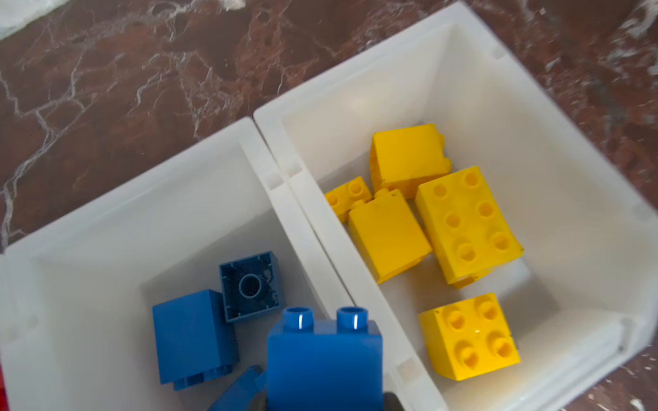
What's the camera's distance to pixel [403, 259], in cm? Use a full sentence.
Measured from the camera, pixel [403, 259] is 17.0 centimeters away.
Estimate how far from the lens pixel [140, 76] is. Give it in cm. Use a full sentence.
Seen from the camera, pixel [140, 76] lies at a depth of 27.0 centimeters.
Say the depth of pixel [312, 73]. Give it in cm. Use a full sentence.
Pixel [312, 73] is at a depth of 26.1 centimeters.
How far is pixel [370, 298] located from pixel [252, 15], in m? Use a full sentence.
The estimated distance from pixel [252, 15] to pixel [370, 298] is 0.261 meters.
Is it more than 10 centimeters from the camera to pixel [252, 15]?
yes
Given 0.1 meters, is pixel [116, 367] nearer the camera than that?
no
